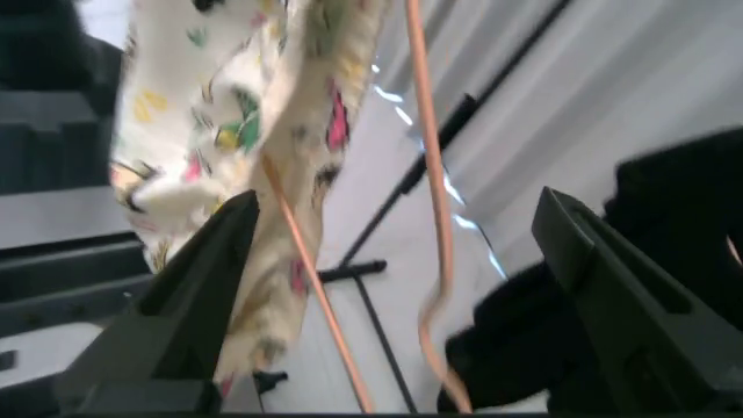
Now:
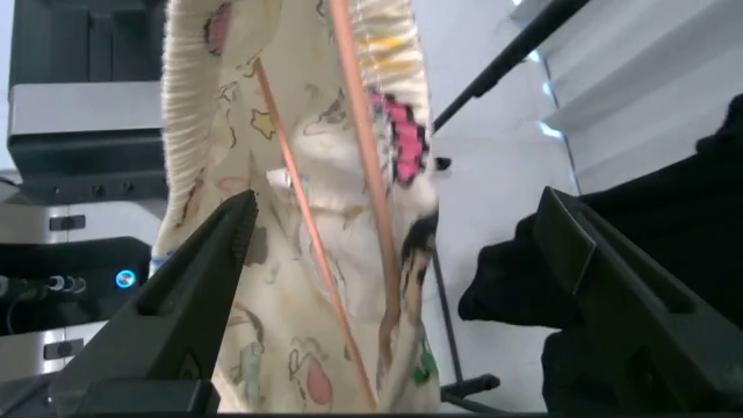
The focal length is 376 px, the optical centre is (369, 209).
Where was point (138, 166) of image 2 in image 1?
[89, 281]
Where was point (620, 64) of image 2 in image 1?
[506, 159]
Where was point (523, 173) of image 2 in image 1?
[452, 264]
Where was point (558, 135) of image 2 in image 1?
[473, 225]
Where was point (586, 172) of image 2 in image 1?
[504, 253]
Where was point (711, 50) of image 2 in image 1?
[568, 141]
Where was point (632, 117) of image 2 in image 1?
[528, 200]
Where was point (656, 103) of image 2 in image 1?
[543, 186]
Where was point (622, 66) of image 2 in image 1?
[509, 161]
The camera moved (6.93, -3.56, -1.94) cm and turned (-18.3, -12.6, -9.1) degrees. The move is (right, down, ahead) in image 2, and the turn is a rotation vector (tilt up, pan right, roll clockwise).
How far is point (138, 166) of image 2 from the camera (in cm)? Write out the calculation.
Match in image 1: (89, 281)
Lens distortion: small
Corrected for the turn = (89, 281) rotated by (18.3, 12.6, 9.1) degrees = (202, 124)
Shift in x = 202 - 138 = 64 px
Pixels from centre = 202 - 369 = -167 px
Depth = (focal length · move right - pixels from centre · move ahead) / shift = (376 · 6.93 - (-167) · (-1.94)) / 64 = (2605.68 - 323.98) / 64 = 2281.7 / 64 = 35.7 cm
